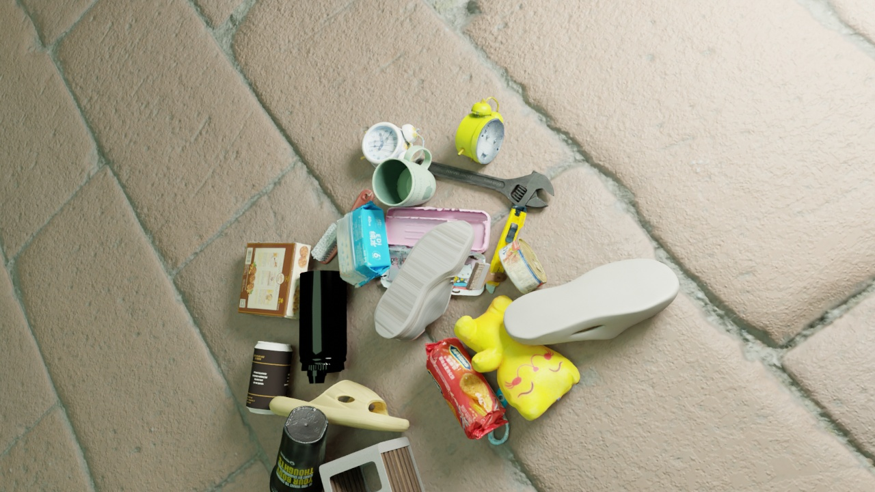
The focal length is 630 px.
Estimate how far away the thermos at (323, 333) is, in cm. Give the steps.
Opposite edges: (323, 270), (322, 383)
Real size across the line of sight ≈ 20.6 cm
Size in the image = sqrt((323 - 322)^2 + (383 - 270)^2) = 113 px
Distance = focal length * real size / size in the image = 630 * 20.6 / 113 = 114.8 cm
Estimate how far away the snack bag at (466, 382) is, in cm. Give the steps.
Opposite edges: (437, 341), (491, 432)
Real size across the line of sight ≈ 17.3 cm
Size in the image = sqrt((491 - 437)^2 + (432 - 341)^2) = 106 px
Distance = focal length * real size / size in the image = 630 * 17.3 / 106 = 102.8 cm
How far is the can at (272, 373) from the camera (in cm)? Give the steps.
Opposite edges: (274, 342), (265, 414)
Real size across the line of sight ≈ 13.7 cm
Size in the image = sqrt((274 - 265)^2 + (414 - 342)^2) = 73 px
Distance = focal length * real size / size in the image = 630 * 13.7 / 73 = 118.2 cm
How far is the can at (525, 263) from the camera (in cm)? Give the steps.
Opposite edges: (507, 245), (536, 289)
Real size across the line of sight ≈ 8.7 cm
Size in the image = sqrt((536 - 507)^2 + (289 - 245)^2) = 53 px
Distance = focal length * real size / size in the image = 630 * 8.7 / 53 = 103.4 cm
